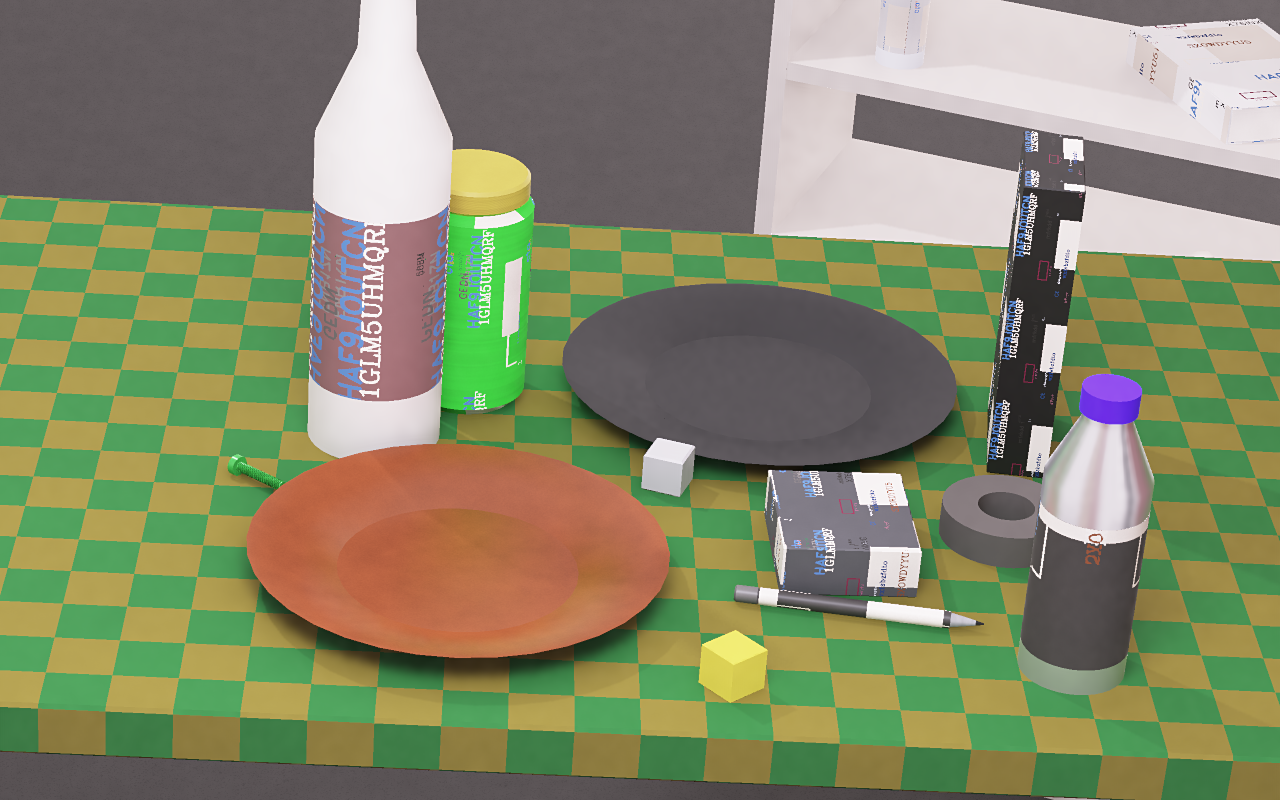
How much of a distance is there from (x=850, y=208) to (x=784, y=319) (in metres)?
1.14

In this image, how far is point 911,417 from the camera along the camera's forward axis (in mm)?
1984

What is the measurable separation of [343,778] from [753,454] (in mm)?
1419

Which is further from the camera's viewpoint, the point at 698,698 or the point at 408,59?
the point at 408,59

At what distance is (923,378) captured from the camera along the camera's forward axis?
2.03m

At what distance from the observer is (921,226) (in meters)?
3.20

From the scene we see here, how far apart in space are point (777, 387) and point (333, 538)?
0.33m

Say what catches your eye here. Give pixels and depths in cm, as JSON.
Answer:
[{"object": "bottle", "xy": [1088, 546], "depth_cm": 170.8}, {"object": "jar", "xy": [486, 282], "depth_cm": 193.1}]

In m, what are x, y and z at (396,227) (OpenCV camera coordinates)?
(-0.133, -0.095, 1.849)

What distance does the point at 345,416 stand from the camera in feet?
6.25

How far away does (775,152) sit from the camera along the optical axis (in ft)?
10.24

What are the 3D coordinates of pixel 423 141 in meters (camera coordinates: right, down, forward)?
(-0.118, -0.141, 1.838)

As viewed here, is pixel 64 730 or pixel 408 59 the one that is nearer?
pixel 64 730

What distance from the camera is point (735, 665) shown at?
170.9 centimetres

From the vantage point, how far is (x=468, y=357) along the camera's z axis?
1952 millimetres

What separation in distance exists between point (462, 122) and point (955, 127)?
704mm

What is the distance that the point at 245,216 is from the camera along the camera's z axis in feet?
7.21
